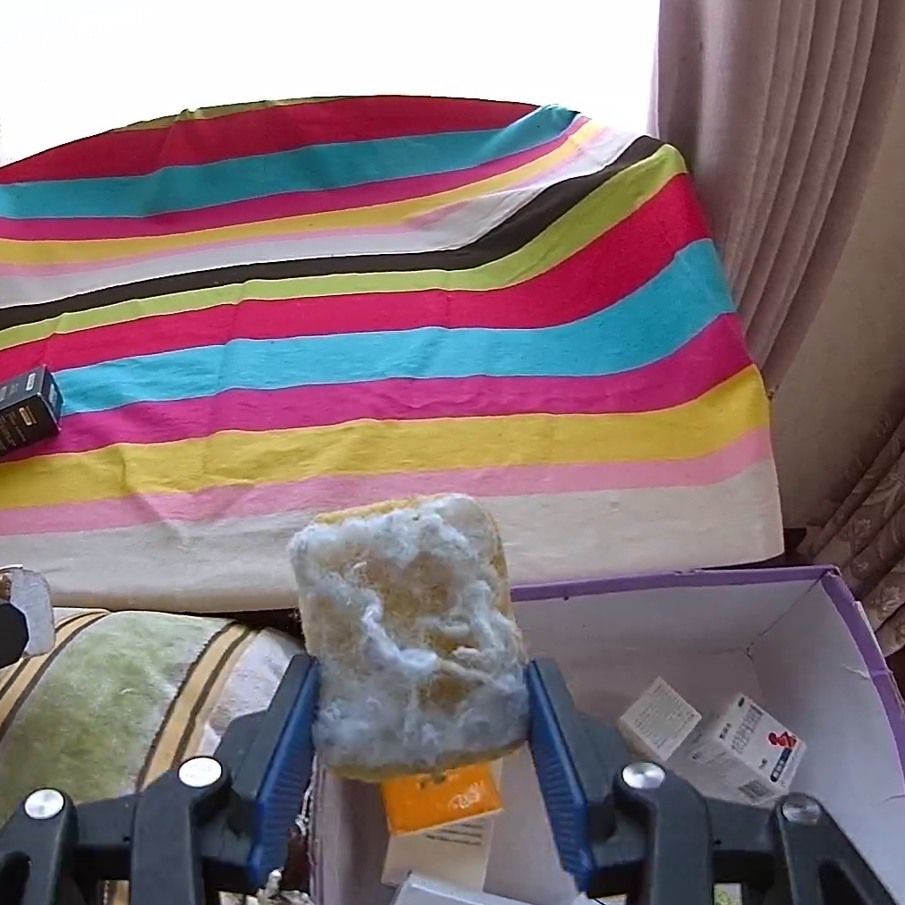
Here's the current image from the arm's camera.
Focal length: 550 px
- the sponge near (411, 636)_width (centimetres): 4.4
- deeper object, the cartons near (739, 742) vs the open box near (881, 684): cartons
